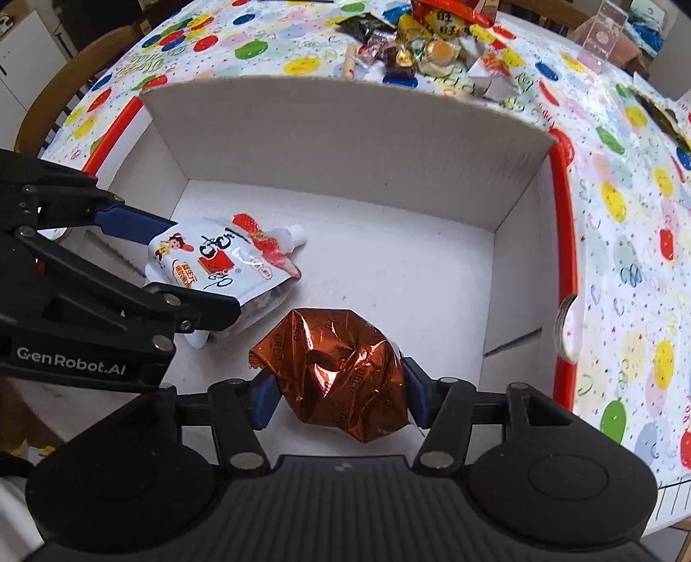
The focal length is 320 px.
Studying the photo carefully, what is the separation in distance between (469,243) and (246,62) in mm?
340

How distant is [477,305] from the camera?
215 mm

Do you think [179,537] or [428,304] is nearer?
[179,537]

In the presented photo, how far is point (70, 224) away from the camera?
0.379 ft

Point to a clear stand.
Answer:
(602, 41)

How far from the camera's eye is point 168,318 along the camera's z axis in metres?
0.10

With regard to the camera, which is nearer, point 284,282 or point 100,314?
point 100,314

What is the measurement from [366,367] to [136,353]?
0.09 metres

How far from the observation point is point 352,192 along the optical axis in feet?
0.78

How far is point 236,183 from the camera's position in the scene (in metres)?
0.25

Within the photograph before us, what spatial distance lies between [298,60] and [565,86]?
363 mm

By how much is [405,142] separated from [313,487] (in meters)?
0.18

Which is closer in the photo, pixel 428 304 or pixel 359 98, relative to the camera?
pixel 359 98

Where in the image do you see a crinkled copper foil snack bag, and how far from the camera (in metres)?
(340, 371), 0.127 metres

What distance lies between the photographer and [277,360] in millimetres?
132

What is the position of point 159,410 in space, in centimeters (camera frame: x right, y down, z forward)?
(-5.1, 3.4, 7.5)

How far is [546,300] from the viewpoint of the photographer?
5.10 inches

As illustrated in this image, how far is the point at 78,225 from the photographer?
0.12m

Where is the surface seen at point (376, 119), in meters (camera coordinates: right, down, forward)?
(0.020, -0.097, 0.168)

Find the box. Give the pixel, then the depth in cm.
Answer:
[346, 143], 19.1 cm
